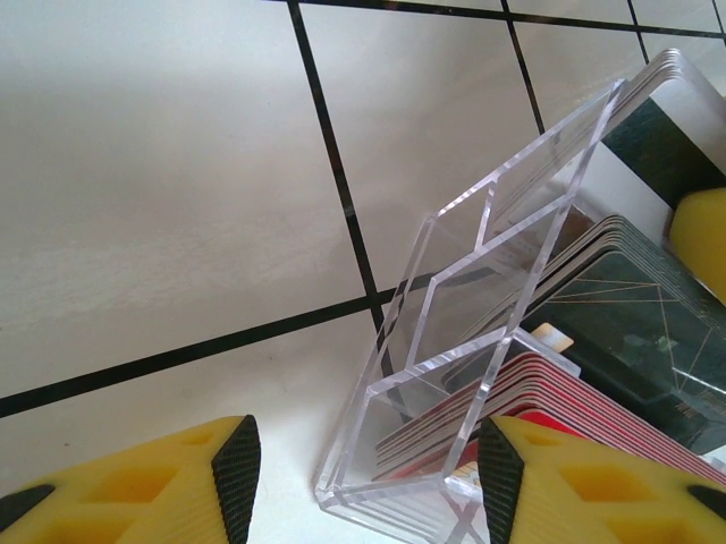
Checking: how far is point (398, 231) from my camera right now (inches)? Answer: I'd say 5.8 inches.
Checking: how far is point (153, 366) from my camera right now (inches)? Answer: I'd say 4.3 inches.
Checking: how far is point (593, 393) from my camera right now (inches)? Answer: I'd say 4.0 inches.
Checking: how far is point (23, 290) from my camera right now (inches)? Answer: I'd say 3.9 inches.
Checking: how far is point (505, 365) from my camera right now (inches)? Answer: I'd say 3.9 inches.
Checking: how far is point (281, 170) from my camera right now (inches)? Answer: I'd say 5.2 inches.
